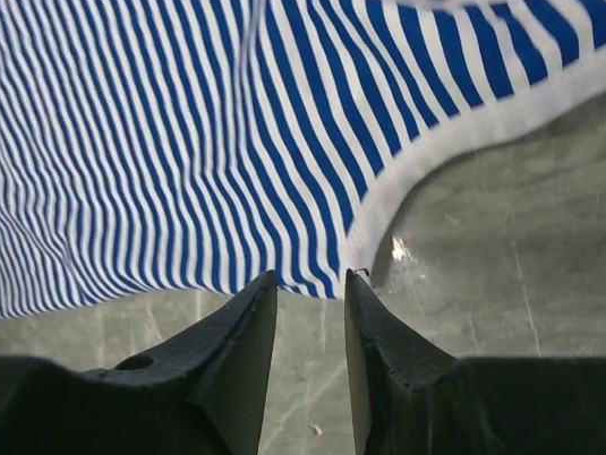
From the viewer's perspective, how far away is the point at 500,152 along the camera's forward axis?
0.156 metres

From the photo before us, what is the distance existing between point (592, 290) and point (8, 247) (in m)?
0.359

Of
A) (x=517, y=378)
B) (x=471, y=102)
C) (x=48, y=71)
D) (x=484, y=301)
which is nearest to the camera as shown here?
(x=517, y=378)

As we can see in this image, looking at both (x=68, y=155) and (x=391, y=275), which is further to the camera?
(x=68, y=155)

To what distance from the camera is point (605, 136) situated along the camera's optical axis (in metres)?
0.139

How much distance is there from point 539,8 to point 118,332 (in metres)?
0.284

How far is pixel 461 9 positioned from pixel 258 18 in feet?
0.273

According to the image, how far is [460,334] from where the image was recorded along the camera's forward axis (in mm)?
181

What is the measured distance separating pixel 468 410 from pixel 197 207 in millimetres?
211

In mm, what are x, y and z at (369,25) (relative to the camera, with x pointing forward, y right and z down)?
(155, 24, -71)

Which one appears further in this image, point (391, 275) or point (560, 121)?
point (391, 275)

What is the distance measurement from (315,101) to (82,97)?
0.147 metres

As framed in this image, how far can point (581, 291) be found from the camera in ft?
0.507

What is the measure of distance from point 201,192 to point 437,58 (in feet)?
0.432

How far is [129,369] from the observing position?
0.233ft

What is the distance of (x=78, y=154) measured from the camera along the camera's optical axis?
263mm

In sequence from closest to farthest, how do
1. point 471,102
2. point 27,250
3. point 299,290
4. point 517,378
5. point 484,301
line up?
1. point 517,378
2. point 471,102
3. point 484,301
4. point 299,290
5. point 27,250

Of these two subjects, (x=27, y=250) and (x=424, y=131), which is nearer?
(x=424, y=131)

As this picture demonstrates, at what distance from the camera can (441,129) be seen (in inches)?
5.97

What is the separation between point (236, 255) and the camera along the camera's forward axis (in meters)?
0.226

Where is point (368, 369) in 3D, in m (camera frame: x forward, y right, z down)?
(0.071, 0.011, 0.023)

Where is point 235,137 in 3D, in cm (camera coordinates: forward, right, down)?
(20.6, -3.1, -4.1)

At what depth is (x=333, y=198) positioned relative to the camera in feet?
0.621
